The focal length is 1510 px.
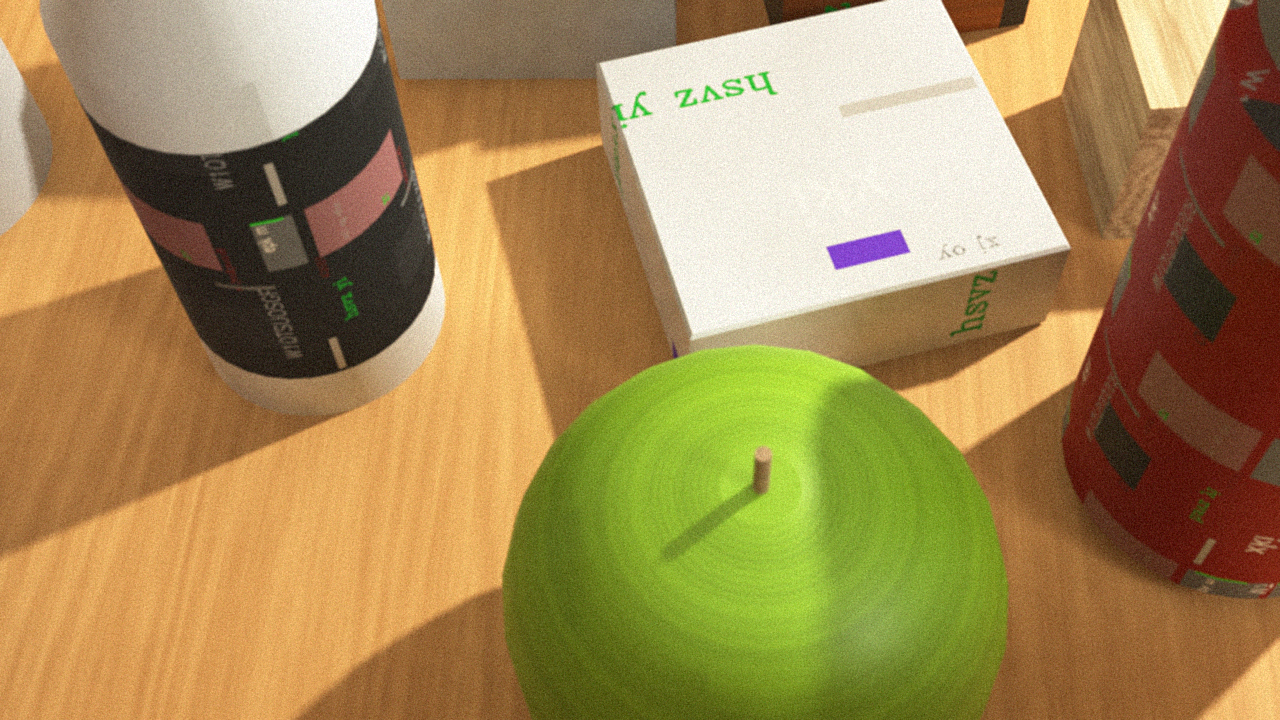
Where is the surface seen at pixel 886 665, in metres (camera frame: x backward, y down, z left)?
(-0.218, 0.044, -0.036)

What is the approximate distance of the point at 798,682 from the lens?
0.215 meters

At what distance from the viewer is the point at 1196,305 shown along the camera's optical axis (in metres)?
0.235

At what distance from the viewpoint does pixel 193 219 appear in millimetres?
266

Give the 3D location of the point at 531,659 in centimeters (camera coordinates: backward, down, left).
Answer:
(-23.5, 4.7, 1.7)

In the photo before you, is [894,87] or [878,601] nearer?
[878,601]

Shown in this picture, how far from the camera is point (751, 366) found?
0.242 m

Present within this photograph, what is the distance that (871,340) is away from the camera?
0.316 meters

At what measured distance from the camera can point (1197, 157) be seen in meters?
0.224

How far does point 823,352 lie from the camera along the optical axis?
31.5cm

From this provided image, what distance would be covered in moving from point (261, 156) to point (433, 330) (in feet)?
0.271

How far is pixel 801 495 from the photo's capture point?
0.222 meters

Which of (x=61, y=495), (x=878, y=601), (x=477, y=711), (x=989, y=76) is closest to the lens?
(x=878, y=601)

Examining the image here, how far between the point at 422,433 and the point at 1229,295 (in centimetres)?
16.5

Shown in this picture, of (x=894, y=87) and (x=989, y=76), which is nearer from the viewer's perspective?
(x=894, y=87)

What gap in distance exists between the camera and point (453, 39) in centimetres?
36.1

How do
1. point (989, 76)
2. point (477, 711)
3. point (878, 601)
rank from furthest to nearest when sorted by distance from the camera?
1. point (989, 76)
2. point (477, 711)
3. point (878, 601)

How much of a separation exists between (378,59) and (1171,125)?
0.161 meters

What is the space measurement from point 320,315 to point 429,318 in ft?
0.116

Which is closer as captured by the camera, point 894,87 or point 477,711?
point 477,711

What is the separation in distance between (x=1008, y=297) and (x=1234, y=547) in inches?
2.80

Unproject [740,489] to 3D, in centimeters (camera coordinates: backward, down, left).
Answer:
(-22.3, 1.9, -1.5)

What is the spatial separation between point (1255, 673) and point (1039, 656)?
0.132 feet
